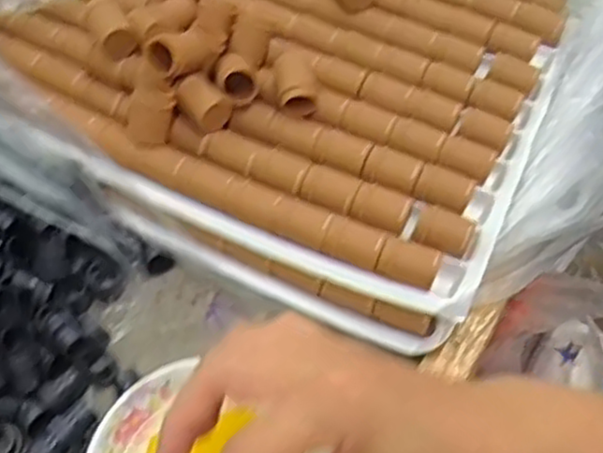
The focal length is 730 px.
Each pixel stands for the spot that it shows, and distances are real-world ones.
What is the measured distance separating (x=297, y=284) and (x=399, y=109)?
140 millimetres

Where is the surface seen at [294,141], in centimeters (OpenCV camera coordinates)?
(-0.5, -5.5, 47.0)

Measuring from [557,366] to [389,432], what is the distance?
53.4 centimetres

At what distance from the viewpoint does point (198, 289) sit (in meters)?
0.466

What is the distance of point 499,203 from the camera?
46.0cm

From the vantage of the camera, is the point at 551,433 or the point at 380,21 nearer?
the point at 551,433

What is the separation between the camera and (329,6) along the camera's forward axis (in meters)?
0.530

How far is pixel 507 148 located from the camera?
488 mm

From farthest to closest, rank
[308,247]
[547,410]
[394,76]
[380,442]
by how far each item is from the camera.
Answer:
[394,76] > [308,247] > [547,410] > [380,442]

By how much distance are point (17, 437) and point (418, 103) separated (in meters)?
0.322

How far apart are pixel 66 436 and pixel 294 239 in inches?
6.75

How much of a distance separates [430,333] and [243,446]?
7.78 inches

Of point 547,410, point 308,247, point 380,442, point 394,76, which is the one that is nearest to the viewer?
point 380,442

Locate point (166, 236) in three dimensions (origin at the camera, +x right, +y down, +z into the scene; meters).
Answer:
(-0.086, 0.006, 0.459)

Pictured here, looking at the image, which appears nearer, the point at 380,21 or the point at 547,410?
the point at 547,410

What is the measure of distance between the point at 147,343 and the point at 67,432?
0.235 ft

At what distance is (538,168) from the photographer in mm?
461

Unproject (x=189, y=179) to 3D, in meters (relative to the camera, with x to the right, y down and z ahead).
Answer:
(-0.070, -0.029, 0.452)

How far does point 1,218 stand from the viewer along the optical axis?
16.84 inches

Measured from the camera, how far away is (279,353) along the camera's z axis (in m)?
0.272

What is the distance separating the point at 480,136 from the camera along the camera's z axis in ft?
1.573

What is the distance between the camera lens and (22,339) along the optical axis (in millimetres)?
414
